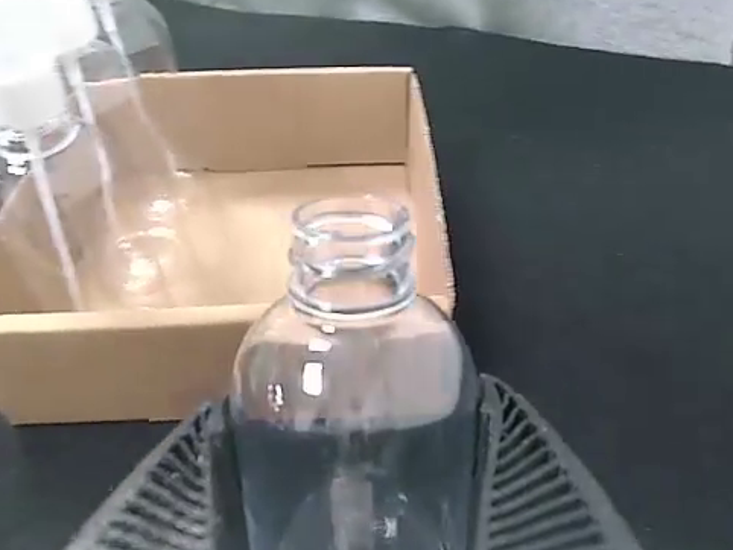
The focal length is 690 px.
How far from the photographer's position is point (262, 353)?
0.109m

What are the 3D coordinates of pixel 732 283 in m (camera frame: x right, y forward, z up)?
(0.143, 0.269, -0.003)

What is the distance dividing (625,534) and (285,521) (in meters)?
0.051

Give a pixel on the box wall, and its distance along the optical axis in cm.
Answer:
(180, 342), 21.6 cm

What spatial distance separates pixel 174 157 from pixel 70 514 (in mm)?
171

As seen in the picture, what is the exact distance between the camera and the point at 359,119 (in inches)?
12.62

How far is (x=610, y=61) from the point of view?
39.0 centimetres

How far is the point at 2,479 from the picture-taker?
9.05 inches

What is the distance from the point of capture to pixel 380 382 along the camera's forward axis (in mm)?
102

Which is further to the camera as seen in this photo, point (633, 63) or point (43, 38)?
point (633, 63)

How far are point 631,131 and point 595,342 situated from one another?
13.9 centimetres

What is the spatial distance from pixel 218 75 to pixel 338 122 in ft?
0.185

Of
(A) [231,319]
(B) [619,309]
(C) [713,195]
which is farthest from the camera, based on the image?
(C) [713,195]

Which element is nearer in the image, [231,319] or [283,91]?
[231,319]

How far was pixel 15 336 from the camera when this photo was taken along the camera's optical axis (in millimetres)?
212

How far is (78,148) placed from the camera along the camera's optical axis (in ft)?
0.674

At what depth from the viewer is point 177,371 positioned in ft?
0.744

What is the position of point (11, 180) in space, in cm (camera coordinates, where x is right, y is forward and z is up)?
(-10.2, 20.3, 2.7)
